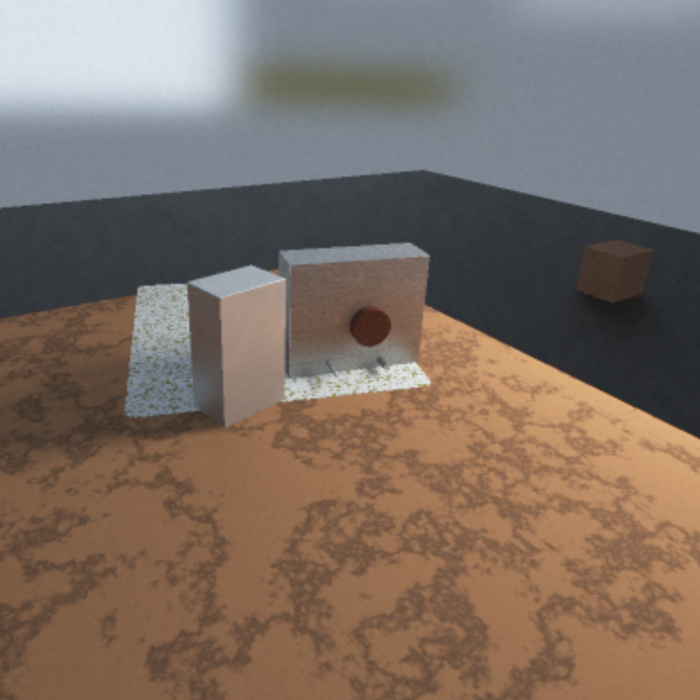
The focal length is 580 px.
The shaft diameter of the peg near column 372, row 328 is 54 millimetres.
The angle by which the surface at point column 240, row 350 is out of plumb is 0°.
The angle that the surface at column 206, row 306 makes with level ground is 90°.
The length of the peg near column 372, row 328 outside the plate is 14 millimetres.
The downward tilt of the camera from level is 27°.
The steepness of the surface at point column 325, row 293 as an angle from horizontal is 90°.
